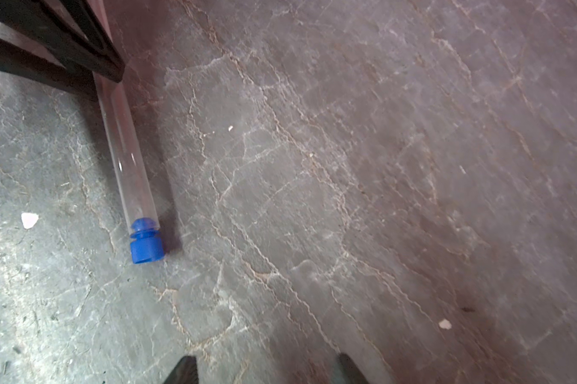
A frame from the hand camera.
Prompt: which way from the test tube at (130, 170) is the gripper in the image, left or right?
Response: Right.

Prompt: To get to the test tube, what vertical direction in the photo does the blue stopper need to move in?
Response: Up.

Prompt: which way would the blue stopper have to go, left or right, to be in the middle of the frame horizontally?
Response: Right.

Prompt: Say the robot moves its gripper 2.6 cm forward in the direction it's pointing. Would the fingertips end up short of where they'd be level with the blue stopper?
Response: Yep.

